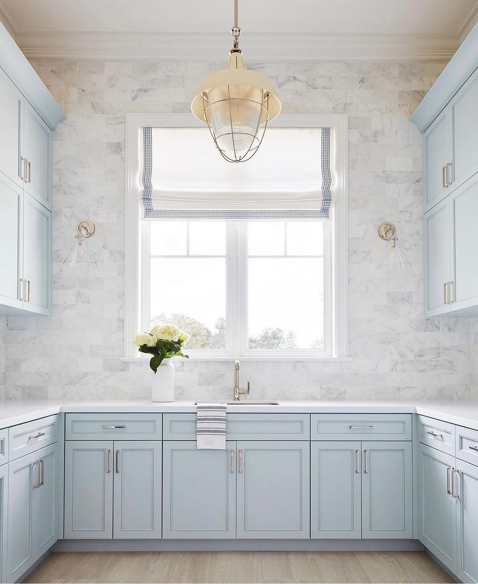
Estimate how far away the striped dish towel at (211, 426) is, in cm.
314.5
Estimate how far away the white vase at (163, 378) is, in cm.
343.0
